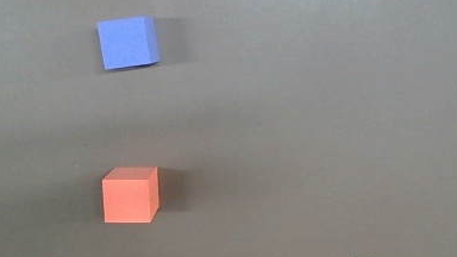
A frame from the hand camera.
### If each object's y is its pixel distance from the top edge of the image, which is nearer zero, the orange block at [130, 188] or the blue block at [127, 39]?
the blue block

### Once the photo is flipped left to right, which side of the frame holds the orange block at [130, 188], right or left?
right

